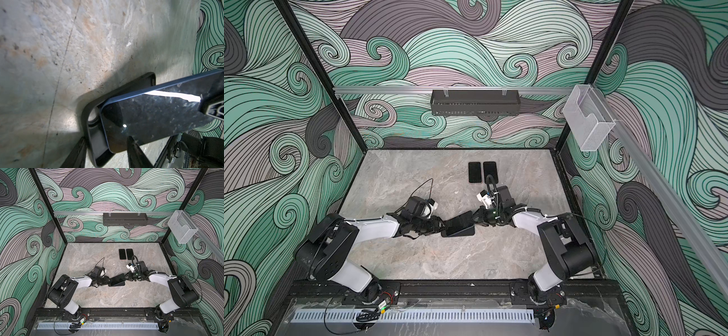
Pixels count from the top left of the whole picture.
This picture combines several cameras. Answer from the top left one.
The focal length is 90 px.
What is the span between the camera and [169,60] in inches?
9.69

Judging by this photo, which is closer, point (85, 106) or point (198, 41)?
point (85, 106)

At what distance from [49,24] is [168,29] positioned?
0.24 meters

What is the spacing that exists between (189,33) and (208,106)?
363 mm

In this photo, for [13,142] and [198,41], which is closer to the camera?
[13,142]

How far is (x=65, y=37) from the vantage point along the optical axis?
2.87 inches

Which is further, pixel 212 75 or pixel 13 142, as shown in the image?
pixel 212 75

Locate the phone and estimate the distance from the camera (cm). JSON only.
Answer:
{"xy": [155, 113], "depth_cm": 10.6}

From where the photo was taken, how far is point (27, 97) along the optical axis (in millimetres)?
59

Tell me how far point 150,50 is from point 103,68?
112 mm

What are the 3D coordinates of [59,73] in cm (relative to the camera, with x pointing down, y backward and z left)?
(-0.8, -7.2, 4.2)

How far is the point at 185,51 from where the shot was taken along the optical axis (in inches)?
14.18

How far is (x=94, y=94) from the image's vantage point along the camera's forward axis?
0.319 ft

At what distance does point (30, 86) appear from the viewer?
60 millimetres

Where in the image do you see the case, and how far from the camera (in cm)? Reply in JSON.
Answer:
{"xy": [90, 139], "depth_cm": 8.8}

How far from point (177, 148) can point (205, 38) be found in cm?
51.5

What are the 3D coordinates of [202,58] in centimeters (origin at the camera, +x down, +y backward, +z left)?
(-12.8, -53.8, -47.9)

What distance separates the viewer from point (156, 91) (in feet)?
0.32

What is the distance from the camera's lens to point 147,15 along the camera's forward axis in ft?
0.51
